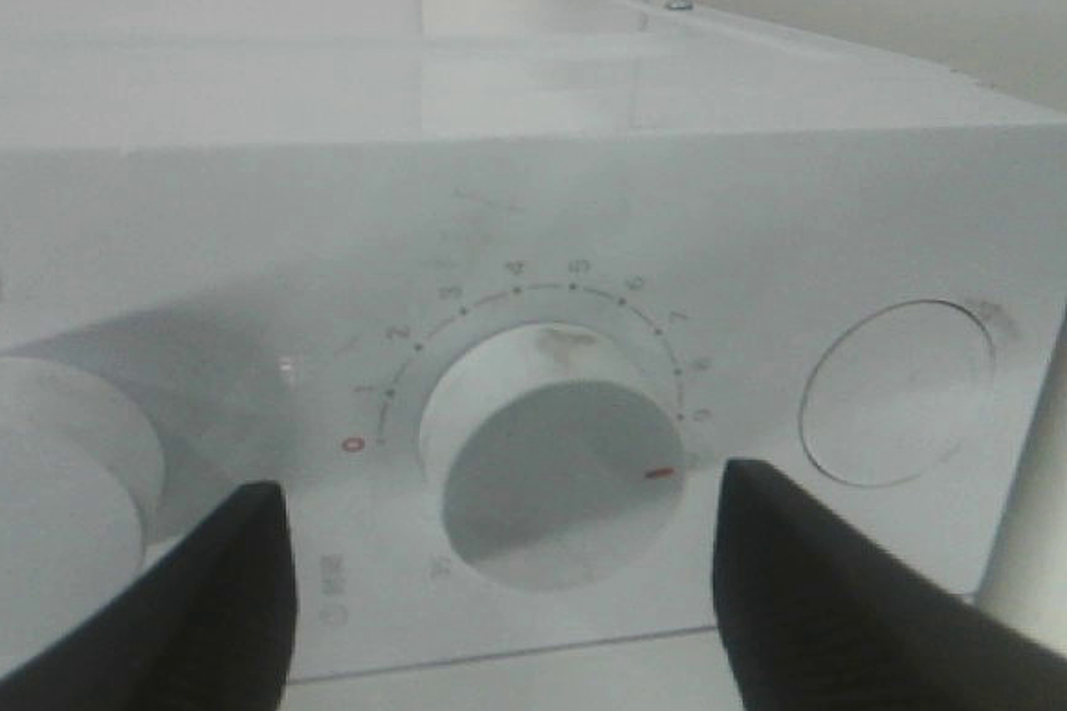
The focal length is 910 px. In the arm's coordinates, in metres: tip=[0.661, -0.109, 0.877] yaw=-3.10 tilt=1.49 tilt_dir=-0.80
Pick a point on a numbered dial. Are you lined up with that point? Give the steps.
Numbered dial: pixel (545, 453)
Spot straight below the gripper: (482, 537)
Error right in the image ≈ 0.002 m
Error up in the image ≈ 0.011 m
Image right, in the arm's axes = (cos(yaw), sin(yaw)) = (cos(-3.10), sin(-3.10)) = (-0.999, -0.042)
Image up, in the arm's axes = (-sin(yaw), cos(yaw)) = (0.042, -0.999)
Move = error right × image right + error up × image up = 0.002 × (-0.999, -0.042) + 0.011 × (0.042, -0.999) = (-0.002, -0.011) m
Goal = tip + move = (0.661, -0.109) + (-0.002, -0.011) = (0.659, -0.120) m
Length of the move = √((-0.002)² + (-0.011)²) = 0.011 m
Lined up (within 0.02 m)? 0.011 < 0.02, so yes
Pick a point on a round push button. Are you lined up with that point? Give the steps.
Round push button: pixel (897, 393)
Spot straight below the gripper: (482, 537)
Error right in the image ≈ -0.010 m, after correcting for the viewing angle (in raw pixels, the point is right of the landing spot)
Error up in the image ≈ 0.027 m
Image right, in the arm's axes = (cos(yaw), sin(yaw)) = (cos(-3.10), sin(-3.10)) = (-0.999, -0.042)
Image up, in the arm's axes = (-sin(yaw), cos(yaw)) = (0.042, -0.999)
Move = error right × image right + error up × image up = -0.010 × (-0.999, -0.042) + 0.027 × (0.042, -0.999) = (0.011, -0.027) m
Goal = tip + move = (0.661, -0.109) + (0.011, -0.027) = (0.672, -0.136) m
Length of the move = √(0.011² + (-0.027)²) = 0.029 m
Lined up (within 0.02 m)? 0.029 ≥ 0.02, so no
